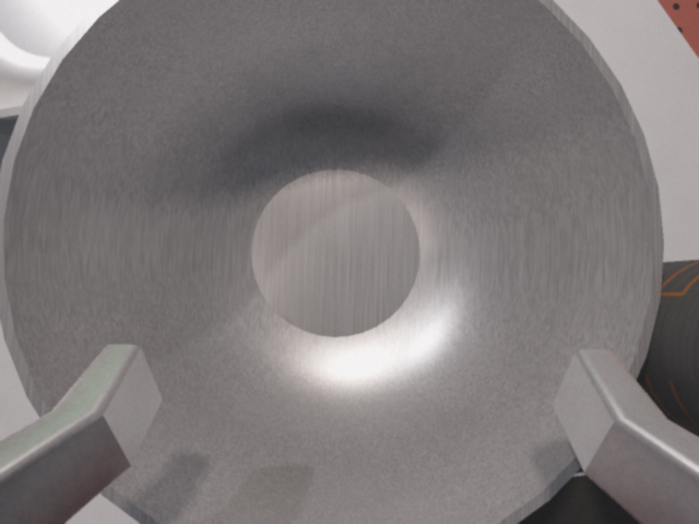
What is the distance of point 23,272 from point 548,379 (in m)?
0.163

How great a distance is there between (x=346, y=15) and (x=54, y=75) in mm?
95

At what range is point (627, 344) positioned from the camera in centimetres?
11.9

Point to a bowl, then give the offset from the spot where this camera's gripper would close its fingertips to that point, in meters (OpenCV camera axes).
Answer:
(331,249), offset (-0.010, -0.033, 0.086)

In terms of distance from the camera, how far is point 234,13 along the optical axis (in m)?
0.139

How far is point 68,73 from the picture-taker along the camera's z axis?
0.117 metres

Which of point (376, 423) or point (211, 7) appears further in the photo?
point (376, 423)

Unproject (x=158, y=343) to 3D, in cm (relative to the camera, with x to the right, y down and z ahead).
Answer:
(-7.0, 3.0, 15.1)

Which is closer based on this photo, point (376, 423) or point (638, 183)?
point (638, 183)

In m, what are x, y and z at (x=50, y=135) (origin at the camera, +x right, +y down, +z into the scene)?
(-0.087, -0.037, 0.120)

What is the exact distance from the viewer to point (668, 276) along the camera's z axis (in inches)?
4.93

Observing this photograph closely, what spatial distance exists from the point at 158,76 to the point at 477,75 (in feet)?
0.370

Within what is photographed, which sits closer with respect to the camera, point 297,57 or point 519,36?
point 519,36

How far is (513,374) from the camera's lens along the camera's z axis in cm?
14.9

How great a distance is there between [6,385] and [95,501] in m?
0.063

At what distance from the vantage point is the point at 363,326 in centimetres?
18.2

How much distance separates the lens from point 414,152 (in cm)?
18.0

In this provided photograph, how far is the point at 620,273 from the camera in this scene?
127 millimetres
